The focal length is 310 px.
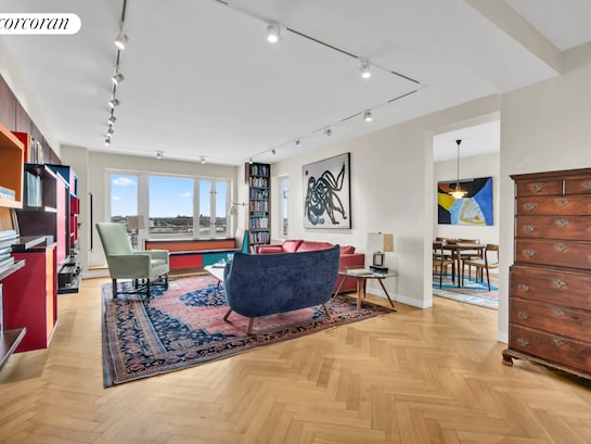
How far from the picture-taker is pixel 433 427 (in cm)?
177

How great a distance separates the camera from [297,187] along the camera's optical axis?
22.3ft

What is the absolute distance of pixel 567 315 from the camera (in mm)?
2173

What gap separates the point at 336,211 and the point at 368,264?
1.21 meters

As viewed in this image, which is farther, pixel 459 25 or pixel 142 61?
pixel 142 61

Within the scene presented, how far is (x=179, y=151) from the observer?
6.63 meters

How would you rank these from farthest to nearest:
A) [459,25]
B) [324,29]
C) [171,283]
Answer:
1. [171,283]
2. [324,29]
3. [459,25]

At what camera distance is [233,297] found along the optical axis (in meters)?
3.16

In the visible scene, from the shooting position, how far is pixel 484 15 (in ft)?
6.15

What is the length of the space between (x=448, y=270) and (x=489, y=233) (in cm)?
118

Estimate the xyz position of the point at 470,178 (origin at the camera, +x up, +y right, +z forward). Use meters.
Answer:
(0.96, 3.89, 6.74)

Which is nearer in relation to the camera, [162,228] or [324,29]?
[324,29]

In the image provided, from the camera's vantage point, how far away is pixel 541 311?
231 centimetres

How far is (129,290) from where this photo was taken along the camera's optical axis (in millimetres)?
5257

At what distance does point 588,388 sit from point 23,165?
4317mm

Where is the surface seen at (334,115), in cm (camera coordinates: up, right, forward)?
(146, 55, 427)

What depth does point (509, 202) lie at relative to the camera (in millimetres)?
2958

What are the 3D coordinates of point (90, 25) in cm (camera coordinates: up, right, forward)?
(143, -149, 236)

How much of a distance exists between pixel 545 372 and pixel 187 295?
444cm

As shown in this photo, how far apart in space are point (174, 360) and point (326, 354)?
1.30m

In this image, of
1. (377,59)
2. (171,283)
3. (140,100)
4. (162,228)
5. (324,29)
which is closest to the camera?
(324,29)

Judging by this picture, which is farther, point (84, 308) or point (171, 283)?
point (171, 283)

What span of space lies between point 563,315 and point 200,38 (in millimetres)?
3451
